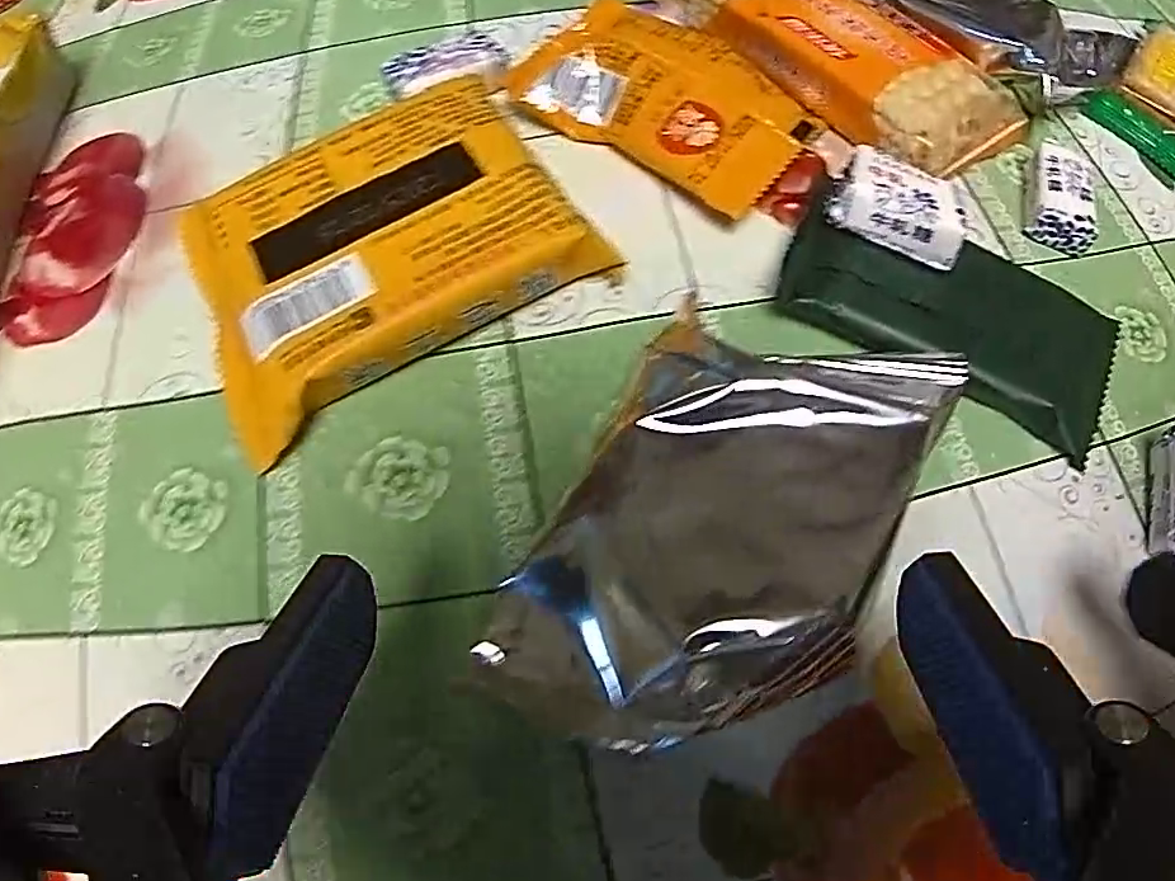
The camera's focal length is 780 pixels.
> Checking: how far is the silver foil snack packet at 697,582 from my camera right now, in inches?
5.1 inches
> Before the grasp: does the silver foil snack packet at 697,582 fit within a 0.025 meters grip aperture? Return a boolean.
false
